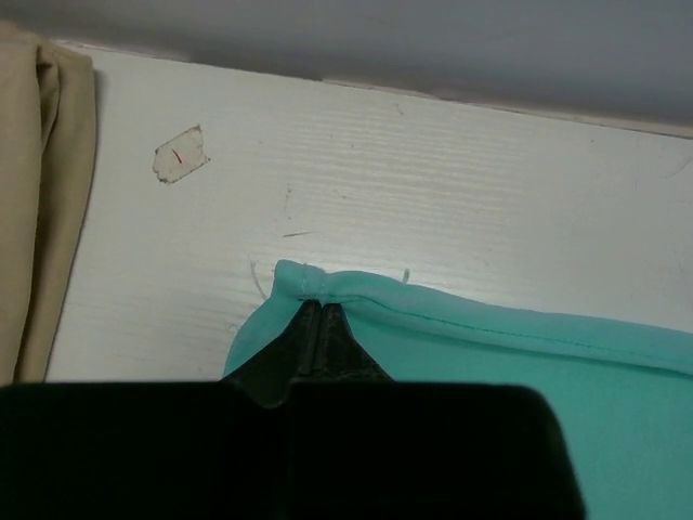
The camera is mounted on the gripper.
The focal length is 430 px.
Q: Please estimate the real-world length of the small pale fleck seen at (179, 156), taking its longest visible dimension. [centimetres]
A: Maybe 2.8 centimetres.
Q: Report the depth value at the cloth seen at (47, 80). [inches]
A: It's about 7.1 inches away.
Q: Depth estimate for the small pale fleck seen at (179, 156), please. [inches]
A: Maybe 8.1 inches.
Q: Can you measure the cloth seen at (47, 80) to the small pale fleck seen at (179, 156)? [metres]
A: I get 0.060 metres.
